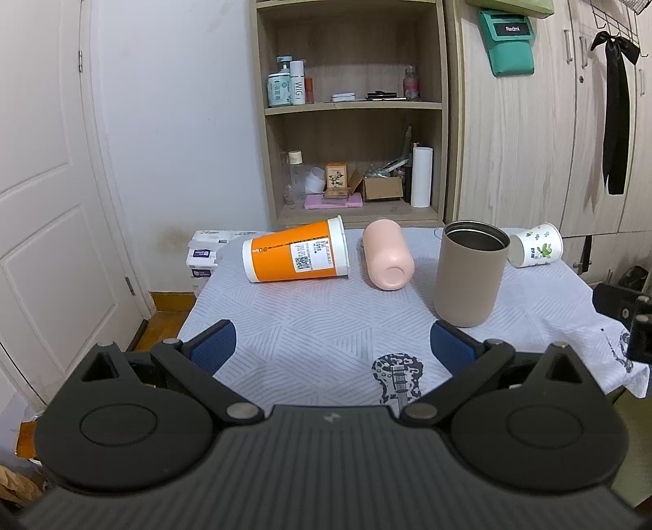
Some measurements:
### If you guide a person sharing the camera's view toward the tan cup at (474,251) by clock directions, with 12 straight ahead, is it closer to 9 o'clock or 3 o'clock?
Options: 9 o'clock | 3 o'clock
3 o'clock

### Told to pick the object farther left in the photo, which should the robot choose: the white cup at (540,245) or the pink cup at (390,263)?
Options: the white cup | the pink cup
the pink cup

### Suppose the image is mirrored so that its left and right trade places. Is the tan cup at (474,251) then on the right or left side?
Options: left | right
left

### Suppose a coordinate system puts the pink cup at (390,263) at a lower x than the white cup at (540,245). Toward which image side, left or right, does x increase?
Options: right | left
right

